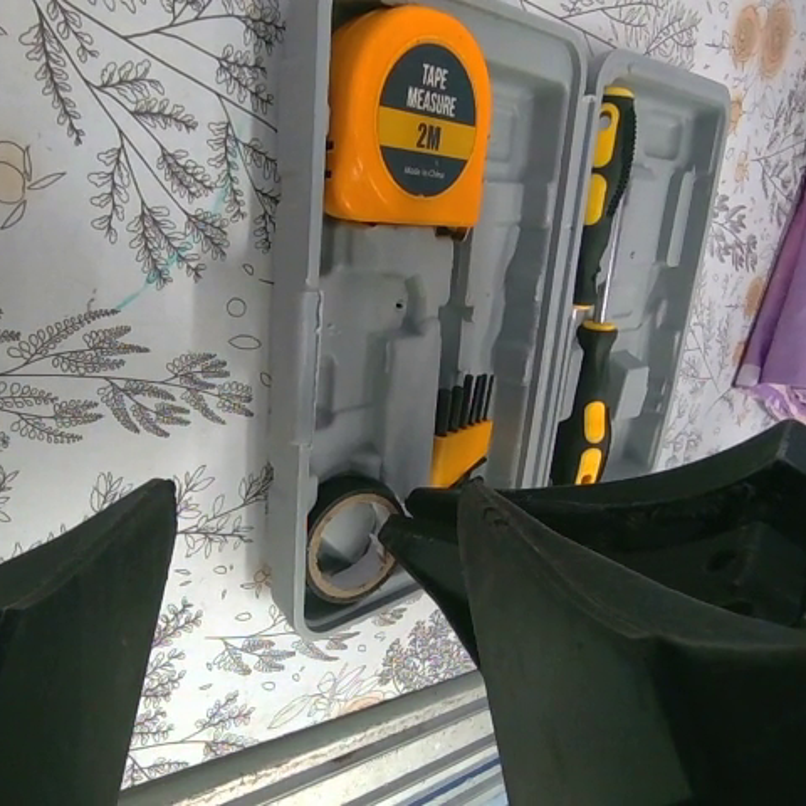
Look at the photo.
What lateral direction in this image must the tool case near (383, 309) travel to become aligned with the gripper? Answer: Left.
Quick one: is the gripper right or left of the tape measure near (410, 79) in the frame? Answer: Left.
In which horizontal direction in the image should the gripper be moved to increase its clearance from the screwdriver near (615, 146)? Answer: Left.
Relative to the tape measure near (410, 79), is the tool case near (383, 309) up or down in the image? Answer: Down.
